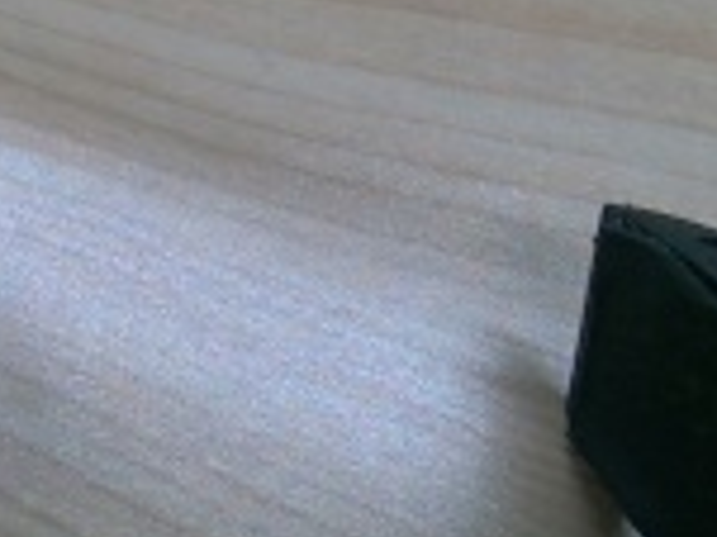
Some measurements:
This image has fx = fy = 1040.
<question>Can you tell how far pixel x=21, y=192 is from the camera? Reply in plain English.</question>
<answer>The distance from the camera to pixel x=21, y=192 comes out to 112 mm.</answer>
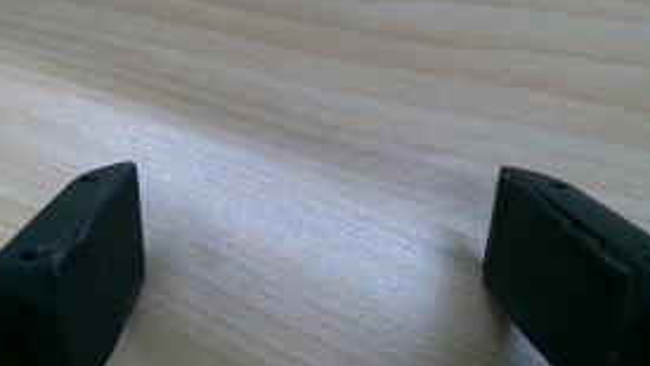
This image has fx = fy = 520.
<question>Can you tell how far pixel x=431, y=244 is from the camera? Reply in plain English.</question>
<answer>The distance from the camera to pixel x=431, y=244 comes out to 110 mm.</answer>
